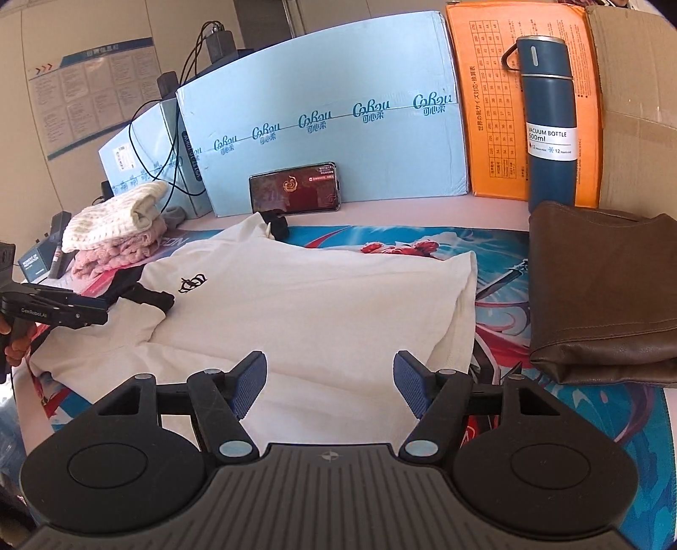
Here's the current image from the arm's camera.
Question: Looking at this photo, what's the depth of the white shirt at pixel (296, 305)? In centimetres, please.
Answer: Around 26.6 cm

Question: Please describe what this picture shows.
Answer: A white shirt lies spread out on a colorful mat on a table, with boxes, a dark blue bottle, a phone, folded cloths and a folded brown item around it, and black gripper parts in the foreground.

Question: Which one is more distant from the lens: the spot at pixel (423, 214) or the surface at (133, 192)?
Answer: The surface at (133, 192)

Question: Camera distance of the surface at (582, 347)? In centimetres, please.
Answer: Around 13.0 cm

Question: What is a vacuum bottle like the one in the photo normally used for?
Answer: It is used to keep drinks hot or cold for a long time.

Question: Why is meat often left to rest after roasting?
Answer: Resting lets the juices settle back into the meat so it stays moist when cut.

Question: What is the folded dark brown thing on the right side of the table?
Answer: It is a folded piece of brown material that looks like leather.

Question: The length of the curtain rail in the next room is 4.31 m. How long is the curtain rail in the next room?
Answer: The curtain rail in the next room is 4.31 m long.

Question: I want to know how far the surface at (182, 202) is from the white shirt at pixel (296, 305). In centimetres, please.
Answer: Around 51.2 cm

